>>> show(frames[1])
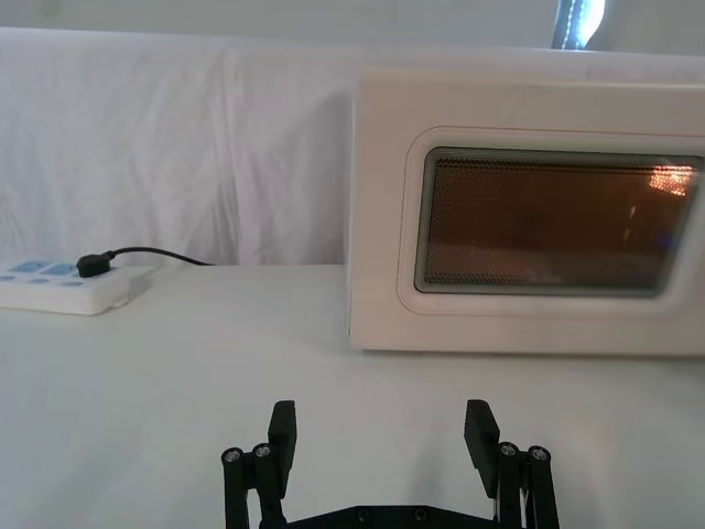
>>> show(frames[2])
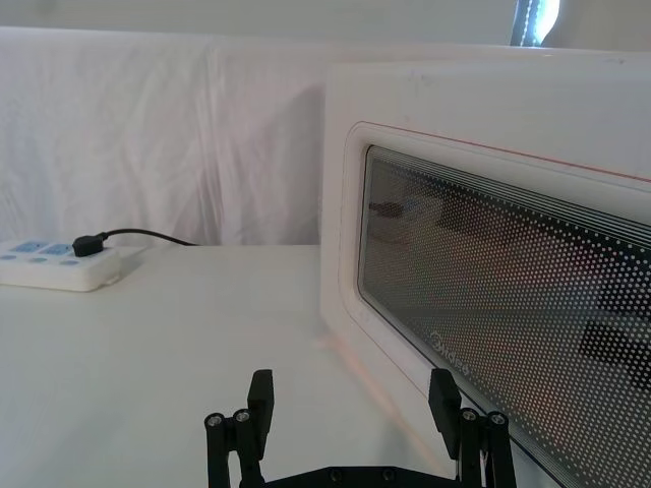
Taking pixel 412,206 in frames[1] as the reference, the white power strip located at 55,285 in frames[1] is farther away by twelve centimetres.
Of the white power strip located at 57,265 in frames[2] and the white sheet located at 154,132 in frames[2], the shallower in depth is the white power strip.
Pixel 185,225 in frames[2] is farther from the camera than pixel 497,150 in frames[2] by forty-eight centimetres.
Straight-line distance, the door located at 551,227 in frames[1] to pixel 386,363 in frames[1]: nineteen centimetres.
